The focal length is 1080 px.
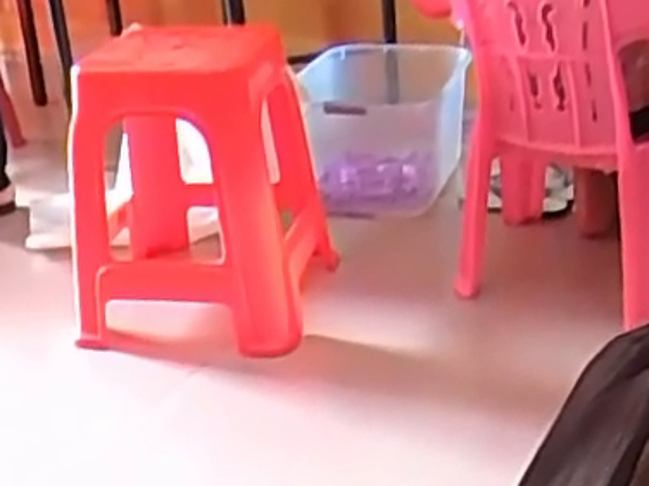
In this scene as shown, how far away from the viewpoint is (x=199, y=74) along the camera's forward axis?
1.63 metres

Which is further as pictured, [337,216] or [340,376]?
[337,216]

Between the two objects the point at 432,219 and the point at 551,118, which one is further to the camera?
the point at 432,219

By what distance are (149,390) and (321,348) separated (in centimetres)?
34.4

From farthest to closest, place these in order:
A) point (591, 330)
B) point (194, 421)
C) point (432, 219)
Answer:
point (432, 219) > point (591, 330) > point (194, 421)

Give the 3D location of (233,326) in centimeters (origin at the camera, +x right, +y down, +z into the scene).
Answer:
(-14.3, 13.2, 169.9)

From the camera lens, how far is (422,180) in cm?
231.8

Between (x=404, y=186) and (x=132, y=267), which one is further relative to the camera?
(x=404, y=186)

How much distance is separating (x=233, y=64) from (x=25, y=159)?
3.486 feet

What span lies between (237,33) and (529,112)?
1.642 ft

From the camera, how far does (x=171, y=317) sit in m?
1.72

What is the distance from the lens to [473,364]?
1706 mm

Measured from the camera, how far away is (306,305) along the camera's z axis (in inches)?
70.78

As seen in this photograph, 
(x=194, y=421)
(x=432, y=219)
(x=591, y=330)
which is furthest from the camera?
(x=432, y=219)

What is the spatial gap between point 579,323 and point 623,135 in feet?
1.09

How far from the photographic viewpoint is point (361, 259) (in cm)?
199.3

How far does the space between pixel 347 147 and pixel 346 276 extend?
1.450ft

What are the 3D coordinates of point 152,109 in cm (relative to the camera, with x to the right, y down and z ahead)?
(-26.6, -20.7, 166.5)

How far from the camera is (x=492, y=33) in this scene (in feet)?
5.33

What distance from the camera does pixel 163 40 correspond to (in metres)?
1.81

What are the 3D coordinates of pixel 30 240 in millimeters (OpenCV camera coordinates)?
(-589, -5, 2160)

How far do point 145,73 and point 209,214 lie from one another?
0.50 m

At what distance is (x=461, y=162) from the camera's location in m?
2.31
